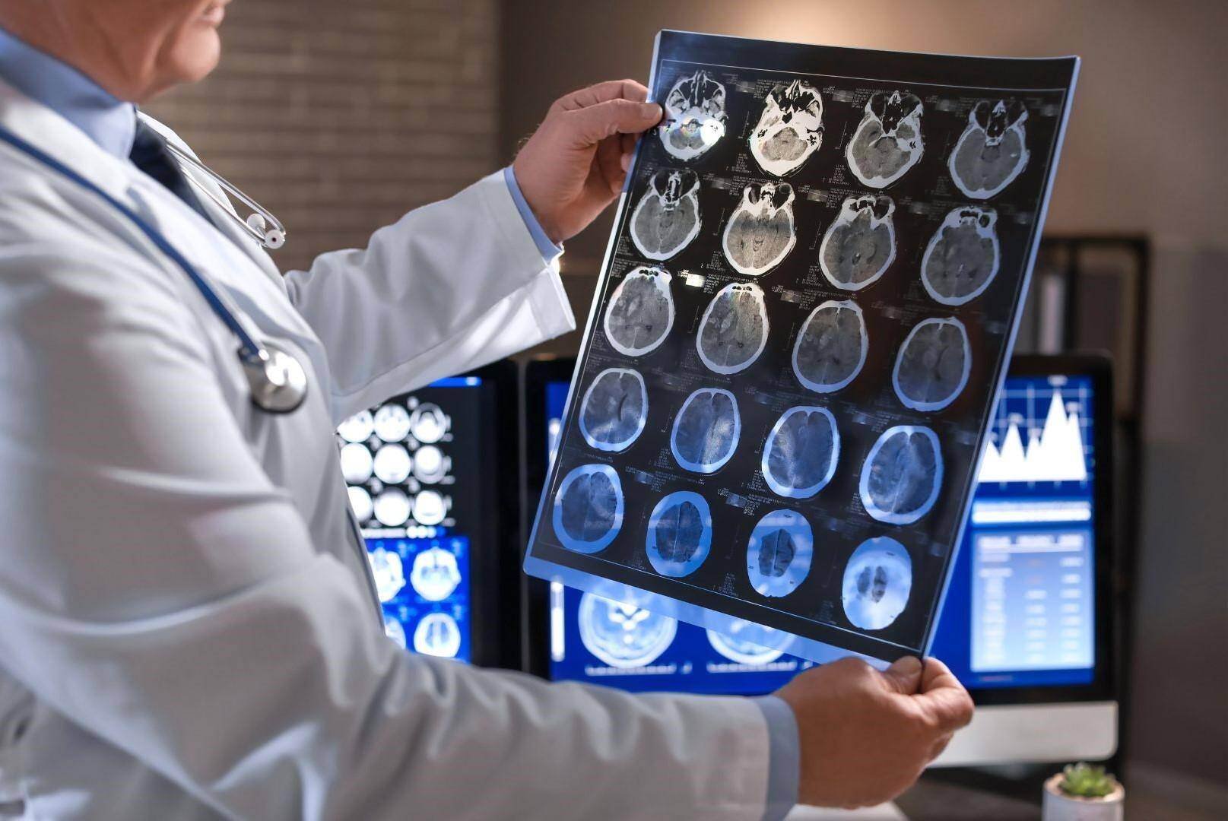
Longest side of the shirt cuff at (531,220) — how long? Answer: 0.10 meters
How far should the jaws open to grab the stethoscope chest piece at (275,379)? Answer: 0.05 meters
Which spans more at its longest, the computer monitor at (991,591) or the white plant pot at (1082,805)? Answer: the computer monitor
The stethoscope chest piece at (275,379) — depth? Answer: 1.32 meters
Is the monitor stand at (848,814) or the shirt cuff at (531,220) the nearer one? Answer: the shirt cuff
